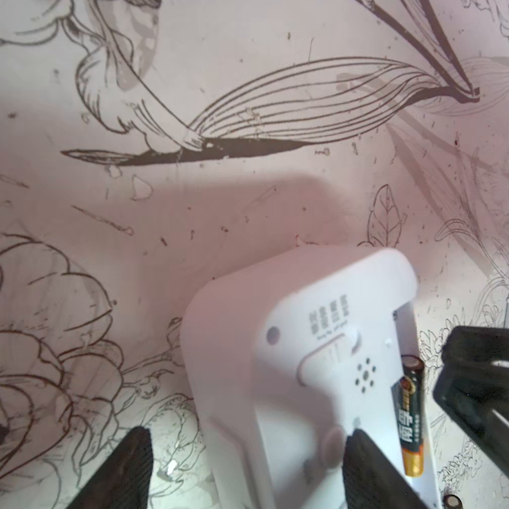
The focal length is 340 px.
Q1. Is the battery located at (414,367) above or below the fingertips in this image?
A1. above

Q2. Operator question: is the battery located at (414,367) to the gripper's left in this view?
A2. no

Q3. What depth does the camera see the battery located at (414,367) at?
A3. approximately 122 millimetres

